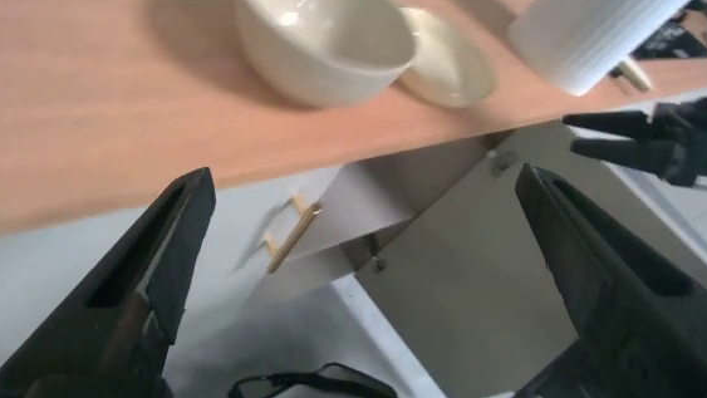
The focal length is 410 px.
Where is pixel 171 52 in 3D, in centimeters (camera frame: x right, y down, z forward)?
(-15.7, -12.7, 34.1)

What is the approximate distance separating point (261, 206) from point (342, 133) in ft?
0.36

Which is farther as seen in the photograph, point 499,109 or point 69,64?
point 499,109

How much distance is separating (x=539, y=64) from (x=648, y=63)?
22.25 inches

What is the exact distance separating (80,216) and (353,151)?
0.22 metres

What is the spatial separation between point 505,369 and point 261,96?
75.8 centimetres

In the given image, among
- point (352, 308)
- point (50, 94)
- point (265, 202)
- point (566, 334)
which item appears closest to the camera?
point (50, 94)

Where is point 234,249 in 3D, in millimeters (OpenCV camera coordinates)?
(-140, 59, 469)

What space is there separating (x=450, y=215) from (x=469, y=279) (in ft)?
0.44

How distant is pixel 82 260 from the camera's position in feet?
1.01

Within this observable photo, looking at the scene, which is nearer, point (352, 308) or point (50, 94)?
point (50, 94)

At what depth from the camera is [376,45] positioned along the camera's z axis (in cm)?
38.3

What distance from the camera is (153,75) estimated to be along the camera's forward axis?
1.064 feet

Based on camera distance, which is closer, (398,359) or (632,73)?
(632,73)

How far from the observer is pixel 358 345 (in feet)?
3.75

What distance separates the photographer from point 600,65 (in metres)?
0.59

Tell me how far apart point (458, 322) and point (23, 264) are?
785 millimetres

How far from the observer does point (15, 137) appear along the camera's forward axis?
0.823ft

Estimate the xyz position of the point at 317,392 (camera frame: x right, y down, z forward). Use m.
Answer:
(-0.072, 0.375, 0.780)

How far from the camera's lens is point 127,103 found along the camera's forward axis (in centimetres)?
30.2

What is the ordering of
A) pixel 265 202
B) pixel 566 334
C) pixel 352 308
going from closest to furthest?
pixel 265 202 < pixel 566 334 < pixel 352 308

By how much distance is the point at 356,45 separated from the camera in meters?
0.40

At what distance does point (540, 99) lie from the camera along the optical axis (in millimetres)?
578
